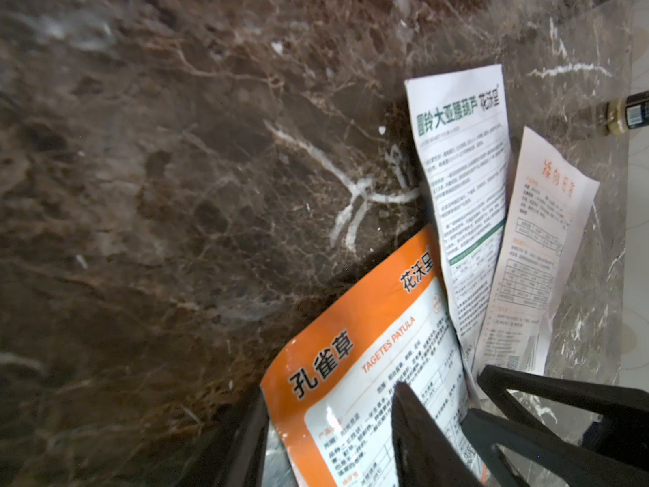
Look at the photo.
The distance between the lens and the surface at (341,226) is 4.6 inches.
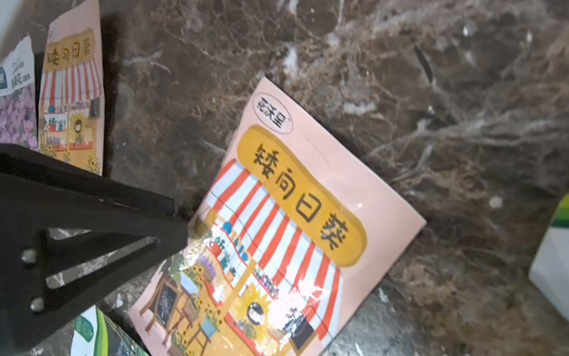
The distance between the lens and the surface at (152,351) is 8.2 inches.
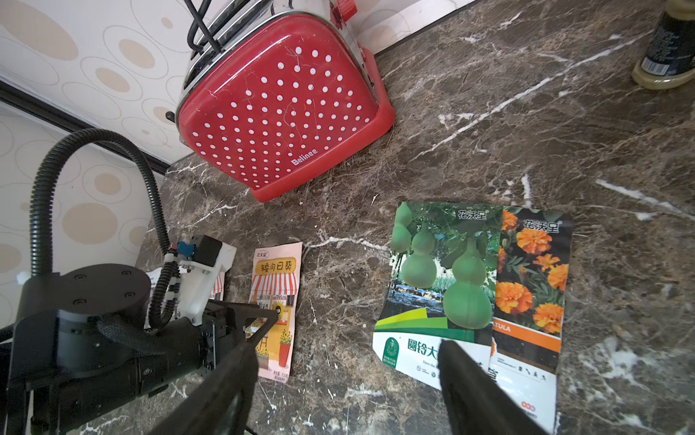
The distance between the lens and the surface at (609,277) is 7.9 inches.
